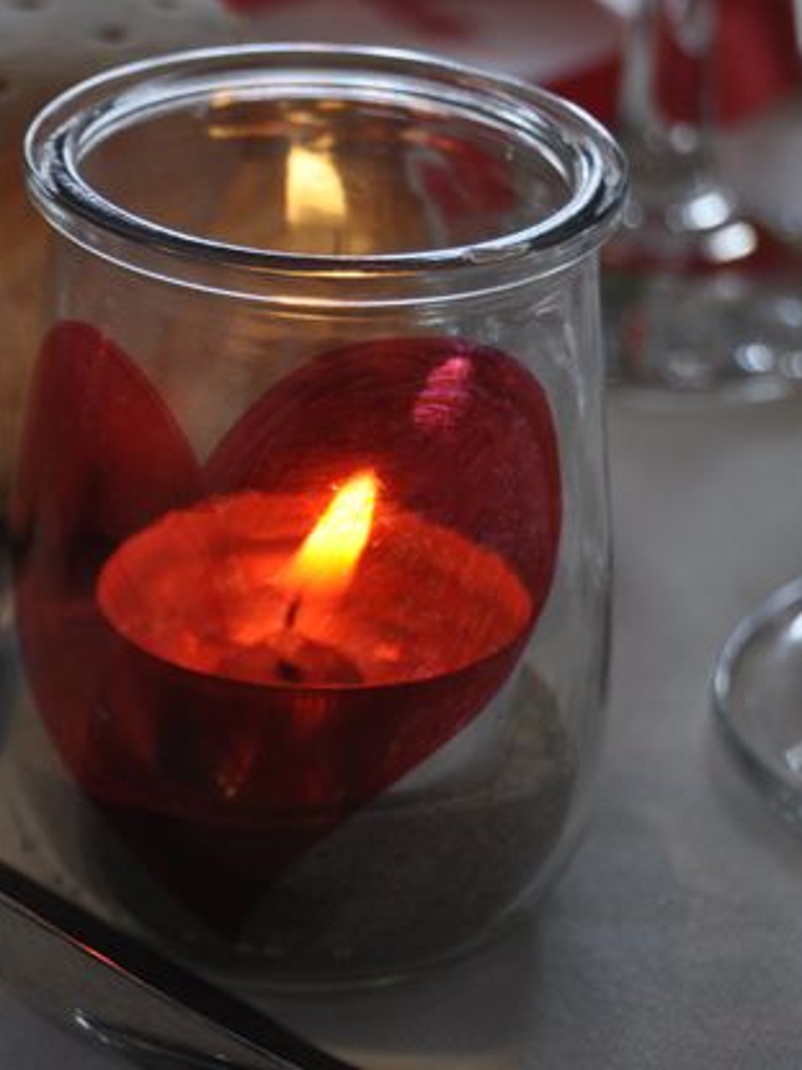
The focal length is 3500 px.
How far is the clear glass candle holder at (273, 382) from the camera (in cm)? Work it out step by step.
Edge pixels: (332, 45), (296, 983)
Actual size ≈ 8.8 cm
Size in pixels = sqrt((332 - 296)^2 + (983 - 45)^2) = 939 px
Depth = focal length * actual size / size in pixels = 3500 * 8.8 / 939 = 32.8 cm
